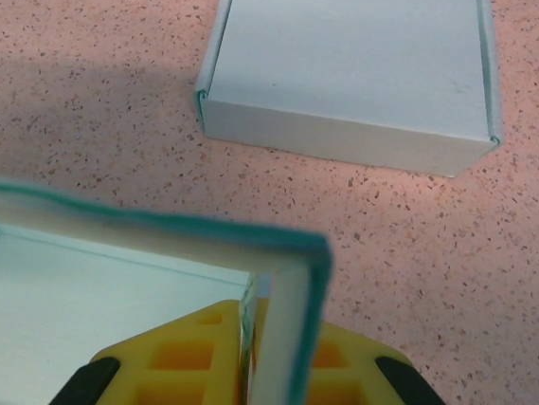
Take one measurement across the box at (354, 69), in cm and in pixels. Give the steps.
Physical size ≈ 15.2 cm
Edges: (208, 50), (498, 88)
Size in pixels = √((498 − 208)² + (88 − 50)²) = 292 px
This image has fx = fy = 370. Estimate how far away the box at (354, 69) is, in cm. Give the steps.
Depth = focal length × physical size / size in pixels = 370 × 15.2 / 292 = 19.3 cm
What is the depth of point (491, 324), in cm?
18.5
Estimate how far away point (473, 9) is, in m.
0.21
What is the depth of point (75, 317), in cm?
18.6
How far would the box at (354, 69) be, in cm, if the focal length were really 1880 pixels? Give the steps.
Depth = focal length × physical size / size in pixels = 1880 × 15.2 / 292 = 97.9 cm
